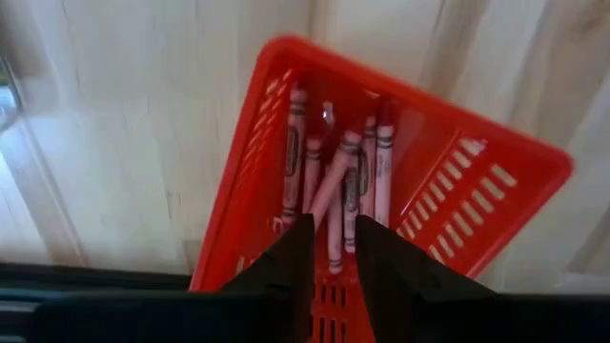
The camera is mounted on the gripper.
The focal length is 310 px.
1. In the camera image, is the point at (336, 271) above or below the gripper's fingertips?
In the camera image, the point at (336, 271) is below the gripper's fingertips.
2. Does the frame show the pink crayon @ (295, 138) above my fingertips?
Yes.
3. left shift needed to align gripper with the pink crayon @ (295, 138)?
Yes
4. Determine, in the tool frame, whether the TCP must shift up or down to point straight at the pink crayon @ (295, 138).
Shift up.
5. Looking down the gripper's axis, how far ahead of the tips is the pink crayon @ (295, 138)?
About 5.0 cm, forward only.
